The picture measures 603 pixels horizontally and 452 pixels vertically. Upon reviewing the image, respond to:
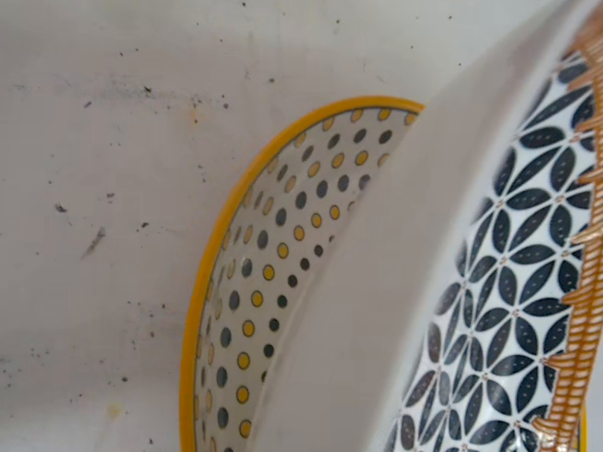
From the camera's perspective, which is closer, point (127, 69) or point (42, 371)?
point (42, 371)

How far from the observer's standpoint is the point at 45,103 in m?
0.155

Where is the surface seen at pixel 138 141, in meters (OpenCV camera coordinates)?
(-0.058, -0.027, 0.173)

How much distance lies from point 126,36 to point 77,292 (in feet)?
0.286

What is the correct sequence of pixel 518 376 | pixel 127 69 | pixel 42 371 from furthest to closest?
pixel 518 376, pixel 127 69, pixel 42 371

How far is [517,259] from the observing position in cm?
18.4

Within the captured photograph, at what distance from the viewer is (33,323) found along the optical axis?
0.139m

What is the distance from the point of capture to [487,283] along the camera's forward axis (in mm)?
181

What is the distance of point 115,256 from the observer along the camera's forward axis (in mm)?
159

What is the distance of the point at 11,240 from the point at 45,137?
3.3 cm

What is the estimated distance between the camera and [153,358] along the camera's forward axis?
15.9 centimetres

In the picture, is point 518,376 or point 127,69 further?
point 518,376

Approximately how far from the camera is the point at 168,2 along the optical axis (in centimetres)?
19.2

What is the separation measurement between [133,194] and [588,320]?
0.573 ft

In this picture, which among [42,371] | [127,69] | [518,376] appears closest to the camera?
[42,371]

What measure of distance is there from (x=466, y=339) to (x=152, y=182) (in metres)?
0.121

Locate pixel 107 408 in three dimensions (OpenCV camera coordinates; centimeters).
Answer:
(-6.1, 5.3, 14.7)

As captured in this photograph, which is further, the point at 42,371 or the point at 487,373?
the point at 487,373

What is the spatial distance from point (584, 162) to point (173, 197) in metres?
0.131

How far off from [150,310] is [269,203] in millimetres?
52

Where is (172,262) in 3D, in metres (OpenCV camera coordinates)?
(-0.046, 0.012, 0.171)

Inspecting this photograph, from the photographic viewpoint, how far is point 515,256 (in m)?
0.183

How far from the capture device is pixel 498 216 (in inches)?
6.63
